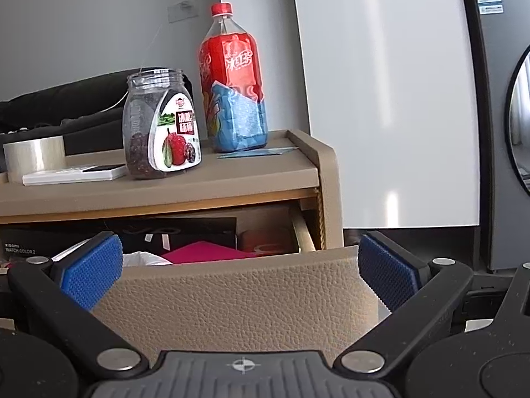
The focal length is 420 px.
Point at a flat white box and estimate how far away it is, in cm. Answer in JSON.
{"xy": [75, 175], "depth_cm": 44.2}
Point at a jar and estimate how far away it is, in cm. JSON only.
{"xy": [162, 132], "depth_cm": 39.8}
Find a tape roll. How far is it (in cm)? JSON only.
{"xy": [35, 157], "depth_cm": 51.5}
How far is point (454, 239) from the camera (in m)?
1.085
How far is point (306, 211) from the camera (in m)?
0.399
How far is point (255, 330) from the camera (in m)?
0.184
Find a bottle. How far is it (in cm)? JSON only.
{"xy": [234, 82], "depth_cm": 56.2}
